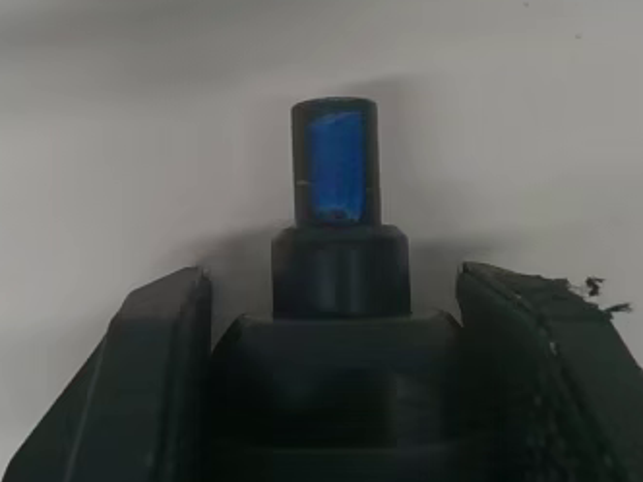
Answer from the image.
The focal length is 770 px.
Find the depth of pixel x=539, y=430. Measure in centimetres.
7.5
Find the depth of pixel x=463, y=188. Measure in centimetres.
11.0
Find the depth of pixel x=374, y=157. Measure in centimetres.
9.8
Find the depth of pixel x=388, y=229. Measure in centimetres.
9.6
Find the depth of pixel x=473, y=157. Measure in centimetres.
11.0
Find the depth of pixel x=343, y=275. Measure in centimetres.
9.1
